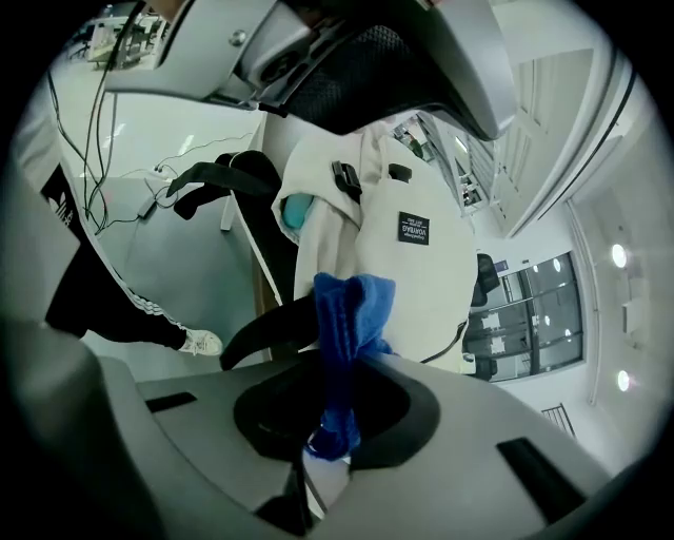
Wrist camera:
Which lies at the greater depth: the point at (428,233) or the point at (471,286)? the point at (471,286)
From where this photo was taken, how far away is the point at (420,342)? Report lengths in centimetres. 15.8 centimetres
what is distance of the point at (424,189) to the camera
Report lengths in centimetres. 16.8 centimetres
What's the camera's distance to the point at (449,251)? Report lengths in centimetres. 18.2 centimetres
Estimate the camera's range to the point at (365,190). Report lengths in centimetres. 15.3 centimetres
